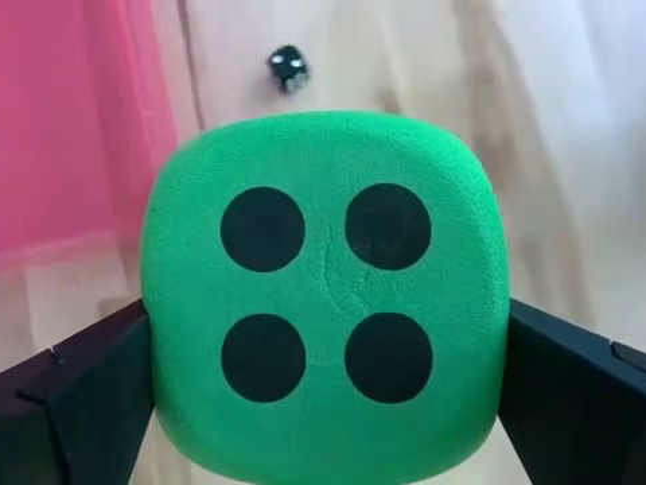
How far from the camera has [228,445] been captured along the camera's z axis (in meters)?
0.08

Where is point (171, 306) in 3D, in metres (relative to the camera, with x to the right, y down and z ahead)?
(-0.030, 0.013, 0.085)

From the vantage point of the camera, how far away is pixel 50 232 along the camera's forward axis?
18.2cm

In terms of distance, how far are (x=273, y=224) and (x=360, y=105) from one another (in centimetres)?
12.4

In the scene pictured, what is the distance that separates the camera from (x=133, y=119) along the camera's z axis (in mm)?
188

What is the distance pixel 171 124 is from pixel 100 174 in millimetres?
38

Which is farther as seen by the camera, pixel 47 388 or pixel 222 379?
pixel 222 379

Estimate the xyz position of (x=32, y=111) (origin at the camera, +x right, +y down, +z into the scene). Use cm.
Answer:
(-13.2, -6.0, 18.7)

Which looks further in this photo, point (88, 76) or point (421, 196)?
point (88, 76)

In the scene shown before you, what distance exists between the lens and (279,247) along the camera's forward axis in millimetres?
86

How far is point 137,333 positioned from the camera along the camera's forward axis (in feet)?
0.27

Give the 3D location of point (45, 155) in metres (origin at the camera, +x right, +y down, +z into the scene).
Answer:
(-0.124, -0.039, 0.185)

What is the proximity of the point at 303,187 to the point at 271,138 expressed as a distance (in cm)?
1.2

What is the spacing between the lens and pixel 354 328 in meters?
0.09

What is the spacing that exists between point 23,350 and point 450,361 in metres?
0.18

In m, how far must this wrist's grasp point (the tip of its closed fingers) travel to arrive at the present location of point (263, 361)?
0.03

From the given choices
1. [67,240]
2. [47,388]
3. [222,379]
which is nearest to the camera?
[47,388]

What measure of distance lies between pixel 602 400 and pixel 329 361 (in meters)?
0.04

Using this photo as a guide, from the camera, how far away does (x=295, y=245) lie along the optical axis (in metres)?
0.09

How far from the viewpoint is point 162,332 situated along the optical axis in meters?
0.09

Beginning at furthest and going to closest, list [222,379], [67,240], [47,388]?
[67,240]
[222,379]
[47,388]

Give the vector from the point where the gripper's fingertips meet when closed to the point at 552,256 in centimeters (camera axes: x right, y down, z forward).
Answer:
(9.4, -1.2, 8.1)

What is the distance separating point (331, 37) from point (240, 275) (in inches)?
5.88

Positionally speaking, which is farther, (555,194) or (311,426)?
(555,194)

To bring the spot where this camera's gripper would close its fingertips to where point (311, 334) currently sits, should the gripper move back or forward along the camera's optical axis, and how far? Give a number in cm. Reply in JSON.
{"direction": "back", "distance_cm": 2.5}

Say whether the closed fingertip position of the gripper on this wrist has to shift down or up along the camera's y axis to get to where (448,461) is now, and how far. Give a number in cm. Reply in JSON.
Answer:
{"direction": "down", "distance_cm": 2.4}

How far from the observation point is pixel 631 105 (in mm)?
199
